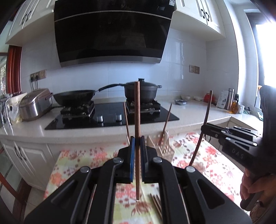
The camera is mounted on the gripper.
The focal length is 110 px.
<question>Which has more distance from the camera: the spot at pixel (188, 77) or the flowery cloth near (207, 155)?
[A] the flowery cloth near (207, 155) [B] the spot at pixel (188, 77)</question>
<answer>[B] the spot at pixel (188, 77)</answer>
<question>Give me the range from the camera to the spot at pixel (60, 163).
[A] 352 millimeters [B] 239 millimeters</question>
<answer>[A] 352 millimeters</answer>
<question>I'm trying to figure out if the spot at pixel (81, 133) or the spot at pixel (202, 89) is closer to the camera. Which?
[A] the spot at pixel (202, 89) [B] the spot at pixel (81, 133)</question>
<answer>[B] the spot at pixel (81, 133)</answer>
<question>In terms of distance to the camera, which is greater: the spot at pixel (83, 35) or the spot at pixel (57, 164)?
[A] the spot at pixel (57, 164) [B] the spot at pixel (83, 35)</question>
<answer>[B] the spot at pixel (83, 35)</answer>
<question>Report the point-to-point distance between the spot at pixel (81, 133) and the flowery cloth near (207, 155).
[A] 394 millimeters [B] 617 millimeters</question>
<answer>[B] 617 millimeters</answer>
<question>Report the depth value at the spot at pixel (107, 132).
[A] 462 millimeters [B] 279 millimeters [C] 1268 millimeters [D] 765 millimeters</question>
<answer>[A] 462 millimeters</answer>
